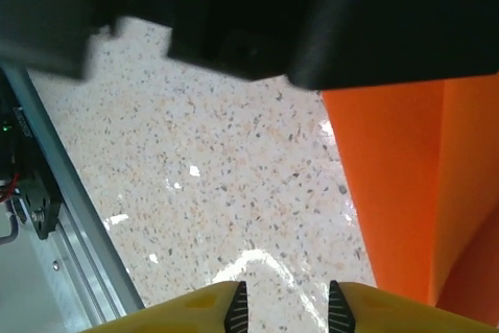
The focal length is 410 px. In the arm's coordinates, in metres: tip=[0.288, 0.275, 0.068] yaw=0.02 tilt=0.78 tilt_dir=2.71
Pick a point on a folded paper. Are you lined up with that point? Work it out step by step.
Folded paper: pixel (417, 187)
Spot straight below the gripper: (406, 231)
Offset right in the image ≈ 0.003 m
Offset up in the image ≈ 0.016 m
Image right, in the arm's axes = (cos(yaw), sin(yaw)) = (cos(0.02), sin(0.02)) = (1.000, 0.020)
Image up, in the arm's axes = (-sin(yaw), cos(yaw)) = (-0.020, 1.000)
Move = offset right × image right + offset up × image up = 0.003 × (1.000, 0.020) + 0.016 × (-0.020, 1.000) = (0.003, 0.016) m
Goal = tip + move = (0.288, 0.275) + (0.003, 0.016) = (0.291, 0.291) m
Distance to move = √(0.003² + 0.016²) = 0.016 m
Lined up (within 0.02 m)? 0.016 < 0.02, so yes
